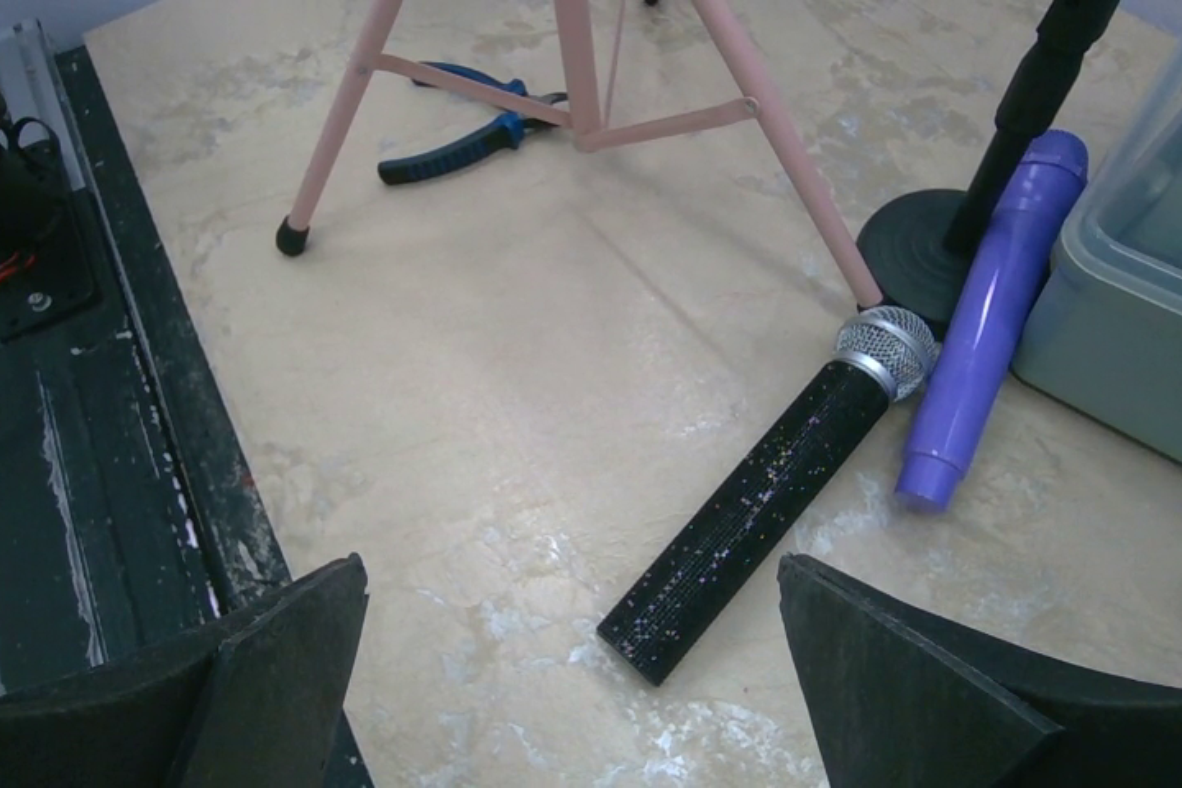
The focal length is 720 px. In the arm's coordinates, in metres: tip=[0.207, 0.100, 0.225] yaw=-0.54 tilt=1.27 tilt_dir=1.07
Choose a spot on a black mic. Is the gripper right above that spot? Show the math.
Black mic: pixel (654, 624)
Spot straight below the gripper: (627, 716)
Error right in the image: about 0.015 m
Error up in the image: about 0.033 m
Image right, in the arm's axes = (cos(yaw), sin(yaw)) = (cos(-0.54), sin(-0.54)) = (0.858, -0.514)
Image up, in the arm's axes = (-sin(yaw), cos(yaw)) = (0.514, 0.858)
Move = error right * image right + error up * image up = 0.015 * (0.858, -0.514) + 0.033 * (0.514, 0.858) = (0.030, 0.021) m
New position = tip + move = (0.207, 0.100) + (0.030, 0.021) = (0.237, 0.121) m
Distance to move = sqrt(0.030^2 + 0.021^2) = 0.037 m
Lined up (within 0.02 m)? 0.037 >= 0.02, so no
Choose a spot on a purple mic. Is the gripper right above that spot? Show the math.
Purple mic: pixel (1007, 274)
Spot straight below the gripper: (627, 716)
Error right in the image: about 0.210 m
Error up in the image: about 0.200 m
Image right, in the arm's axes = (cos(yaw), sin(yaw)) = (cos(-0.54), sin(-0.54)) = (0.858, -0.514)
Image up, in the arm's axes = (-sin(yaw), cos(yaw)) = (0.514, 0.858)
Move = error right * image right + error up * image up = 0.210 * (0.858, -0.514) + 0.200 * (0.514, 0.858) = (0.283, 0.064) m
New position = tip + move = (0.207, 0.100) + (0.283, 0.064) = (0.490, 0.164) m
Distance to move = sqrt(0.283^2 + 0.064^2) = 0.290 m
Lined up (within 0.02 m)? 0.290 >= 0.02, so no
